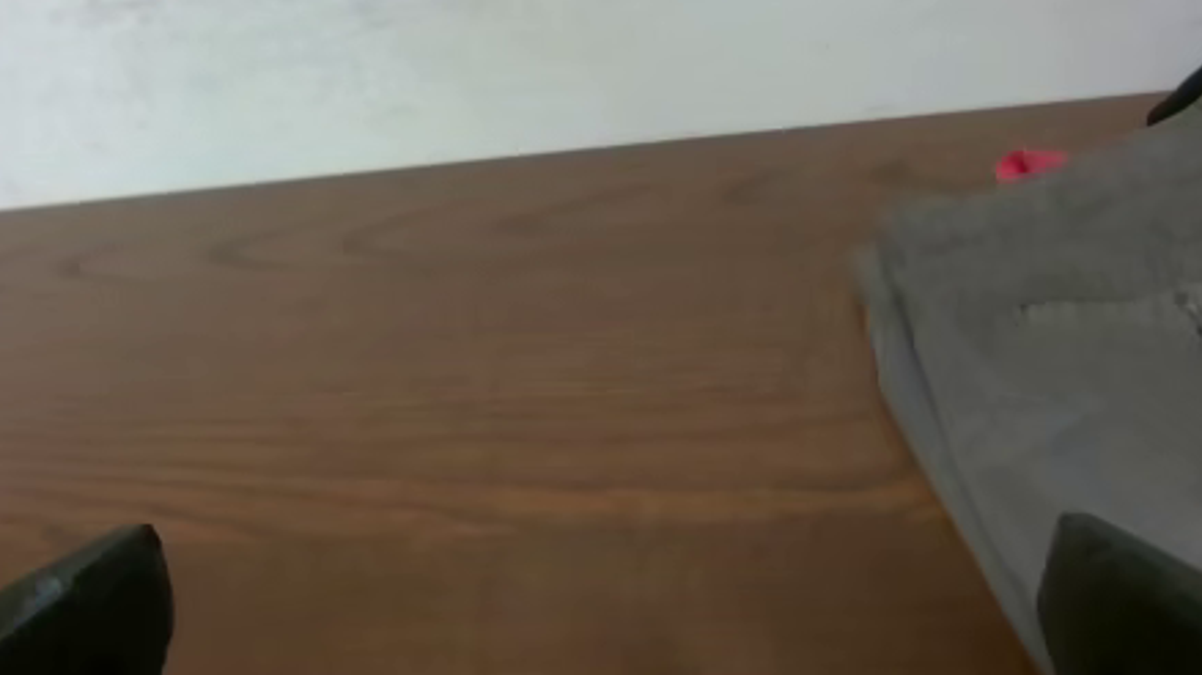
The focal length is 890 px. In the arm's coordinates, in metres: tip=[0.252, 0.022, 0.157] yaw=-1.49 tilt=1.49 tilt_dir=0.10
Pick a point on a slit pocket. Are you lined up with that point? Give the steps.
Slit pocket: at (1184, 303)
Going straight down, the gripper lands: below the picture
Offset right in the picture: about 0.203 m
Offset up in the picture: about 0.230 m
Picture right, in the arm's axes = (cos(yaw), sin(yaw)) = (cos(-1.49), sin(-1.49)) = (0.081, -0.997)
Picture up, in the arm's axes = (-sin(yaw), cos(yaw)) = (0.997, 0.081)
Move = offset right * picture right + offset up * picture up = 0.203 * (0.081, -0.997) + 0.230 * (0.997, 0.081) = (0.246, -0.184) m
New position = tip + move = (0.252, 0.022) + (0.246, -0.184) = (0.498, -0.162) m
Distance to move = sqrt(0.246^2 + (-0.184)^2) = 0.307 m
Lined up (within 0.02 m)? 0.307 >= 0.02, so no
